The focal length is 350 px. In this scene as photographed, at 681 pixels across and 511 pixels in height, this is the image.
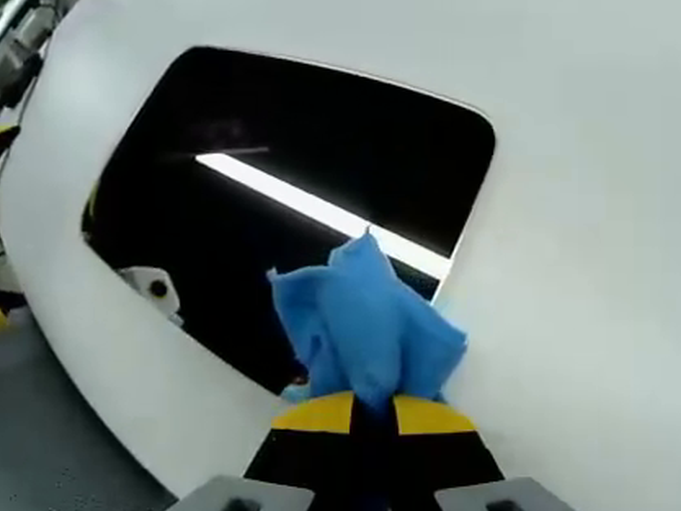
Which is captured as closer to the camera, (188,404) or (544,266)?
(544,266)

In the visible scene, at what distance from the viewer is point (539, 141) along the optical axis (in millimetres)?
145

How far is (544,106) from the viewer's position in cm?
14.7

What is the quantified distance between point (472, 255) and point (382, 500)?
4.16 inches

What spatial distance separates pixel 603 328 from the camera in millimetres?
122

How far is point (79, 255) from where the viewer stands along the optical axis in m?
0.200

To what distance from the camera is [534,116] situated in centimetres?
14.8

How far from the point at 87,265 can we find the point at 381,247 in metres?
0.202

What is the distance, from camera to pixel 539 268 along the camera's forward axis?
13.5 centimetres

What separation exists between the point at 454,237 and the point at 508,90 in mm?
91

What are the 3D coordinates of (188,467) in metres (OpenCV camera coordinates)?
(-0.085, 0.118, 0.152)

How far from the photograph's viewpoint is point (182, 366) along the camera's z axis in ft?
0.537

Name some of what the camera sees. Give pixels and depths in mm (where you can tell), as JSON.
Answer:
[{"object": "round white table", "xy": [629, 88], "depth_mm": 136}, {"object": "dark rectangular mirror", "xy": [304, 195]}, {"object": "blue cleaning cloth", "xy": [361, 324], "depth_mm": 117}]

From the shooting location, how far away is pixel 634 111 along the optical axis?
0.134m

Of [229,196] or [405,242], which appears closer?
[405,242]

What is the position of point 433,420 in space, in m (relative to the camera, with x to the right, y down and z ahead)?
(0.026, 0.048, 0.090)

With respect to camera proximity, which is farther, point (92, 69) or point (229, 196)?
point (92, 69)

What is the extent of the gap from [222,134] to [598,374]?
9.05 inches
